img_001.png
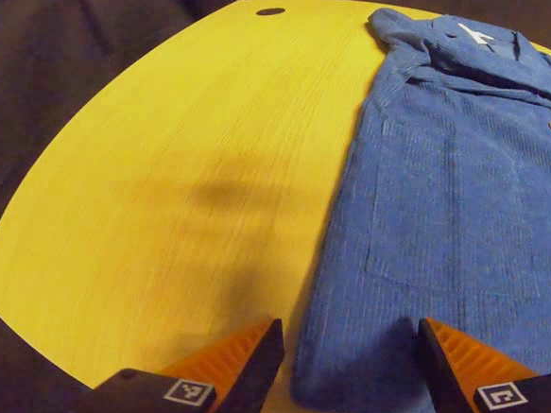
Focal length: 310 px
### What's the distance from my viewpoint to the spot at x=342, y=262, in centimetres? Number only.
15.8

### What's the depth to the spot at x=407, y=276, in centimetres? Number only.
14.9

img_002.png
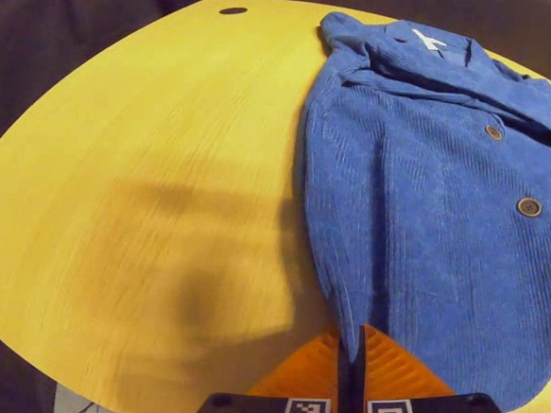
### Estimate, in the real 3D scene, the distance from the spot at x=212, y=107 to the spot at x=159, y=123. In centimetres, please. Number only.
5.4

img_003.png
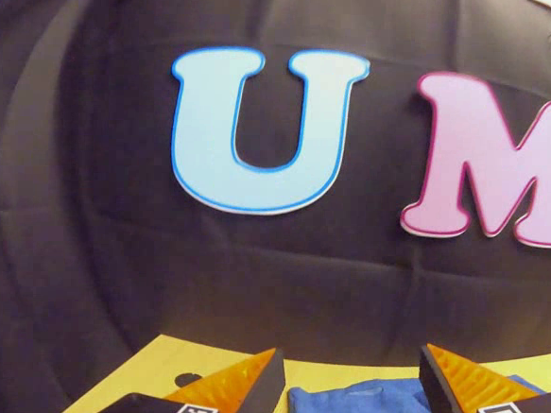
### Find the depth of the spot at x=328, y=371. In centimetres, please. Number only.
45.8

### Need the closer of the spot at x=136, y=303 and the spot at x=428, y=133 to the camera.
spot at x=428, y=133

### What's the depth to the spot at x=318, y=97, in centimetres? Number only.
41.3

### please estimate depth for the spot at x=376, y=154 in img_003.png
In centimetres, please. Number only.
40.3

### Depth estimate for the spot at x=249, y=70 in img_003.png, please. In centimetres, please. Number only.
43.4

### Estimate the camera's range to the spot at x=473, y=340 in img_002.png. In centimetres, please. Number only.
13.2

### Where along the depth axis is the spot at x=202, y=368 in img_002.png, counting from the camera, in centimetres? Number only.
14.4

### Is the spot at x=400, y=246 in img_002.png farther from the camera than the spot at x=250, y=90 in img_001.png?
No

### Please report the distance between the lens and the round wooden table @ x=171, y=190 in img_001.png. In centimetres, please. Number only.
22.5

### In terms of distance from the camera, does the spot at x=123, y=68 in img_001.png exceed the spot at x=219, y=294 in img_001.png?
Yes

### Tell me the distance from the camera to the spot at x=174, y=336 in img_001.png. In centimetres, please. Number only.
15.9

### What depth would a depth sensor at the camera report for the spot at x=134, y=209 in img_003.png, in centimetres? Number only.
50.0

